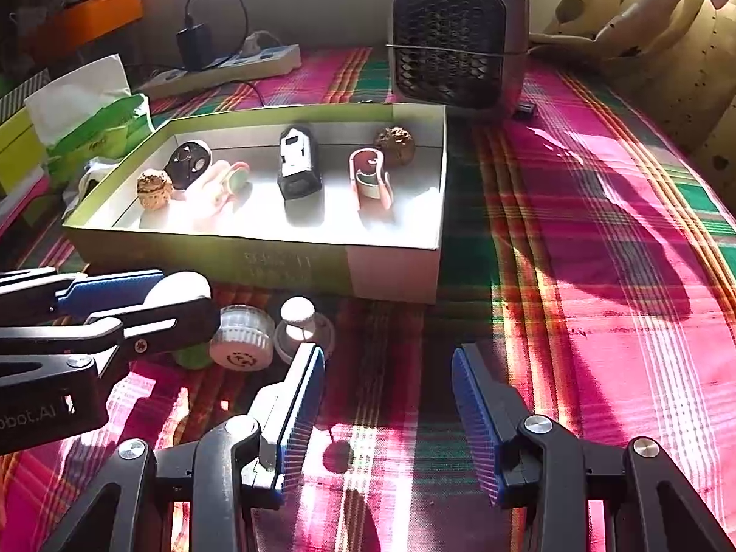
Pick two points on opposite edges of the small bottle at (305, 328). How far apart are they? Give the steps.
Physical span ≈ 2.4 cm
Endpoints: (275, 331), (333, 326)
Span in the image = √((333 − 275)² + (331 − 326)²) = 58 px
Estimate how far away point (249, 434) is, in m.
0.074
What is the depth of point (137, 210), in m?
0.239
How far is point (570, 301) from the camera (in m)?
0.166
